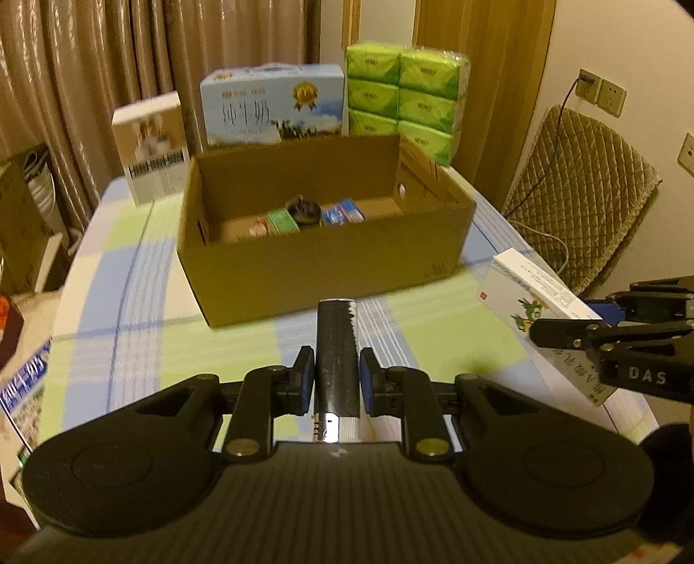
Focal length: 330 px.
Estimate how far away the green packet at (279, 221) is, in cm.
45.2
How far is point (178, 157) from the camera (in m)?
0.521
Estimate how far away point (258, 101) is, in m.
0.526
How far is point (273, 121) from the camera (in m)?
0.559
